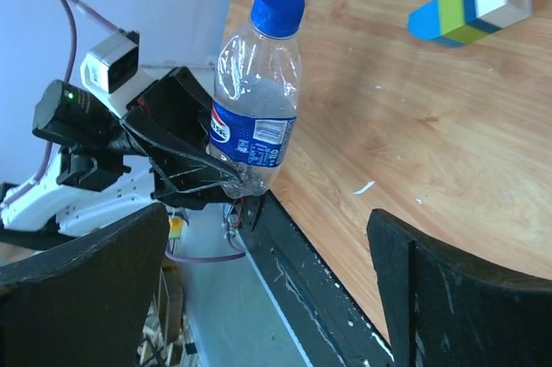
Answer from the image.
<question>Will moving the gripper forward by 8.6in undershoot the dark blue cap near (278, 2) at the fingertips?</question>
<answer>no</answer>
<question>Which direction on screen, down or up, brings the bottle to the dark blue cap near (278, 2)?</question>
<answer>up</answer>
